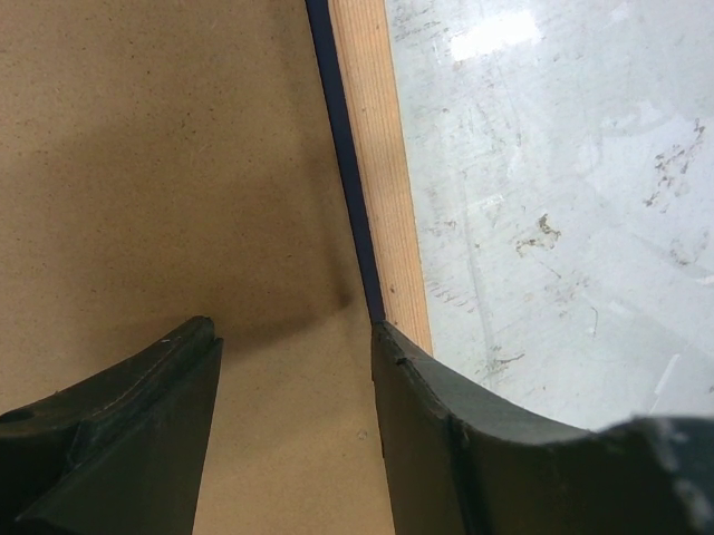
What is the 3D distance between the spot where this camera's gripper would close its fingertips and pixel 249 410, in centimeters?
4.2

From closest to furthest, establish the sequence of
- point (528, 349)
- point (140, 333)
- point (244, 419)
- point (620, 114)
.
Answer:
point (140, 333) < point (244, 419) < point (620, 114) < point (528, 349)

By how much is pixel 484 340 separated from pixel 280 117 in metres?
0.127

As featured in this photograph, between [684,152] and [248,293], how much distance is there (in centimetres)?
19.1

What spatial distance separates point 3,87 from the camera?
105mm

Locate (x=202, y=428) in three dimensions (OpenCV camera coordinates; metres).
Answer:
(-0.041, 0.043, 0.124)

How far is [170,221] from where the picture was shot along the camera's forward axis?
13.2cm

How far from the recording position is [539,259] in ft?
0.668

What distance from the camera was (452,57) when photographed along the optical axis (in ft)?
0.508

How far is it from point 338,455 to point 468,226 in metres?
0.103

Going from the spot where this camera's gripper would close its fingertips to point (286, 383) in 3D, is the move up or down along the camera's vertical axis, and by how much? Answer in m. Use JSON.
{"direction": "down", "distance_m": 0.023}

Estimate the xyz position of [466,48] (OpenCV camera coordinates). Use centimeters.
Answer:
(3.4, -6.9, 15.6)

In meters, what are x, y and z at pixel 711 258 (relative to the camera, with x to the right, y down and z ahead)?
(0.171, -0.005, 0.251)

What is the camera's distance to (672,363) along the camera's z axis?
274 mm

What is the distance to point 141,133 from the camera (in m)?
0.121

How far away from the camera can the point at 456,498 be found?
61mm

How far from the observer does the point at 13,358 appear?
126 millimetres

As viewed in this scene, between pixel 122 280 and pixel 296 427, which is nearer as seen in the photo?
pixel 122 280

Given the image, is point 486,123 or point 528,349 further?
point 528,349

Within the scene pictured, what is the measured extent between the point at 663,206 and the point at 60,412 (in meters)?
0.239

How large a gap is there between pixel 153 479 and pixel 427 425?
5.2cm

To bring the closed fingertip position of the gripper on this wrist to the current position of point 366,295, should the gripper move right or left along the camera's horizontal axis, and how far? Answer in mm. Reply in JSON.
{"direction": "right", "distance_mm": 23}

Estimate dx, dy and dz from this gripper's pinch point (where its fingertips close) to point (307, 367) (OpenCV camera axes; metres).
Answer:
(0.002, 0.017, 0.024)

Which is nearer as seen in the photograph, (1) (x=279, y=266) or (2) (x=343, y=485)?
(1) (x=279, y=266)

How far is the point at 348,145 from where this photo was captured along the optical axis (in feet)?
0.480

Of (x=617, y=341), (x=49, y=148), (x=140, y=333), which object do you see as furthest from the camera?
(x=617, y=341)

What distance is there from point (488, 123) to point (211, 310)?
0.366 feet
